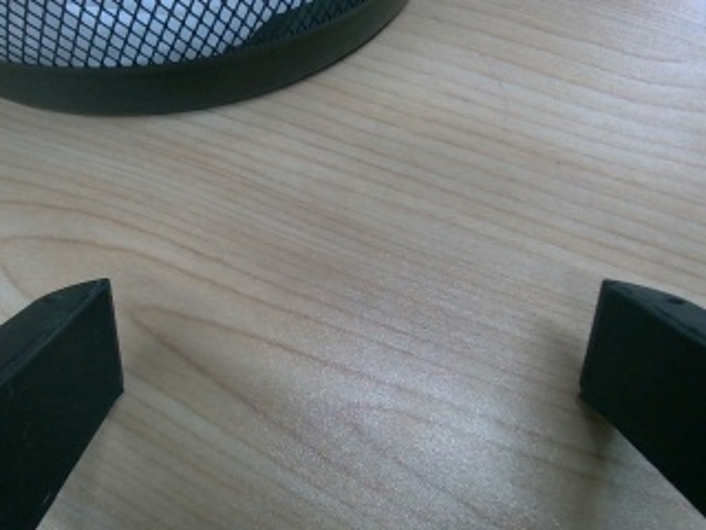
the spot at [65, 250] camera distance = 4.9 inches
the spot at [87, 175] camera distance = 5.3 inches
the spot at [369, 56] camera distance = 6.5 inches
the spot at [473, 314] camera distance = 4.8 inches
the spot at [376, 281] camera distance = 4.9 inches
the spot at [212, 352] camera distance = 4.5 inches
